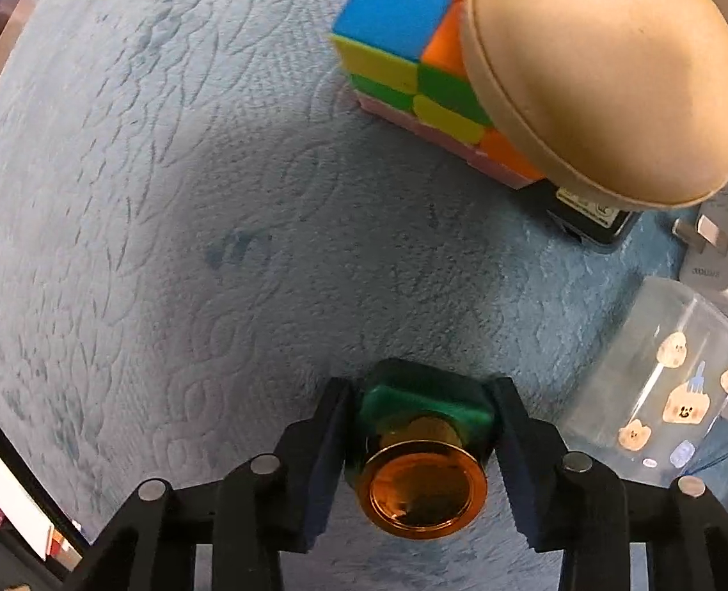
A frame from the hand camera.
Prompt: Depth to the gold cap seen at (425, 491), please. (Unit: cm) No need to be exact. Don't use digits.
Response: Eight centimetres.

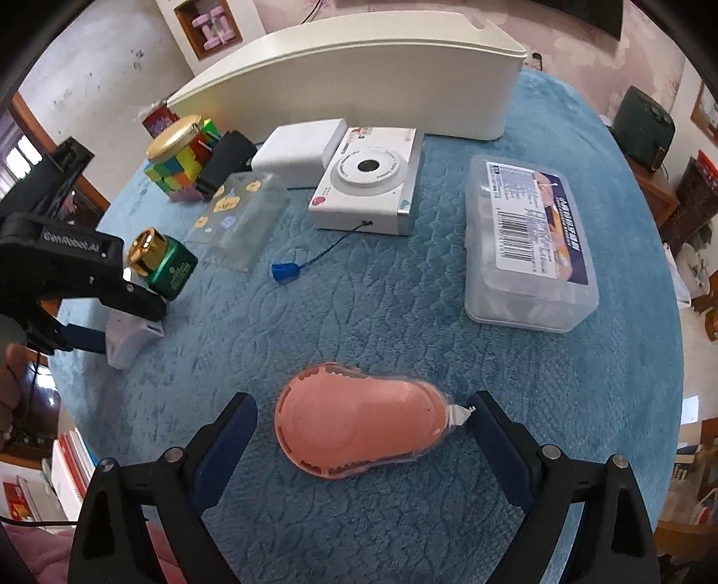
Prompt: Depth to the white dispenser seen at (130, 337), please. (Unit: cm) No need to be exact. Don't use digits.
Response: Thirteen centimetres.

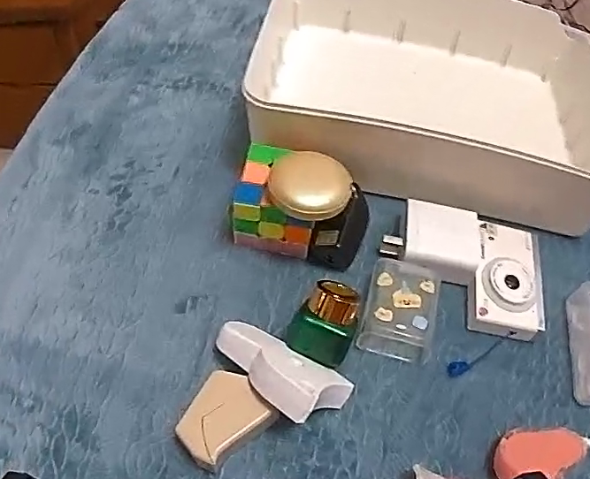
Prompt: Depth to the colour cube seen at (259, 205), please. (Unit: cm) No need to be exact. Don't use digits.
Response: Thirty-six centimetres.

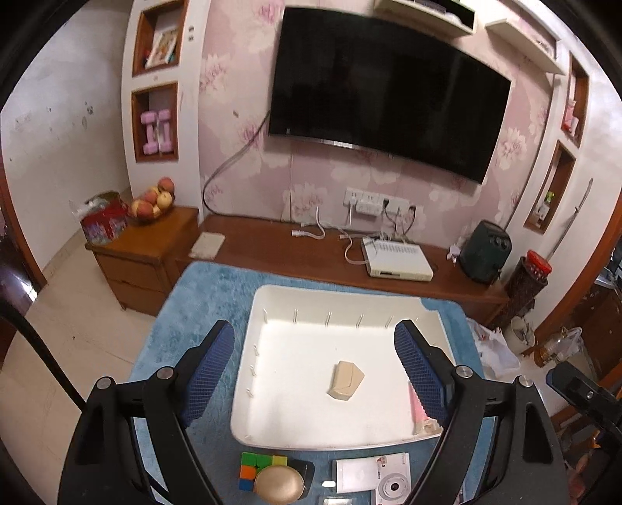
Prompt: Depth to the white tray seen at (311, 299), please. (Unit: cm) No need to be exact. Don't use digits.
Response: Thirty-nine centimetres.

